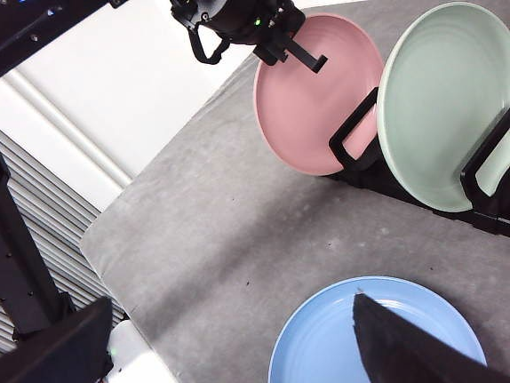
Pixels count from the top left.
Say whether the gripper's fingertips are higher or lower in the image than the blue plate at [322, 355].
higher
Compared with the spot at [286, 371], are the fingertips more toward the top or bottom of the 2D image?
top
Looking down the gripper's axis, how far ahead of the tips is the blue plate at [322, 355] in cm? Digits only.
23.4
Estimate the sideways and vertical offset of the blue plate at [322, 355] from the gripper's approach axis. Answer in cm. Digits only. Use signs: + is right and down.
(9.4, 22.0)
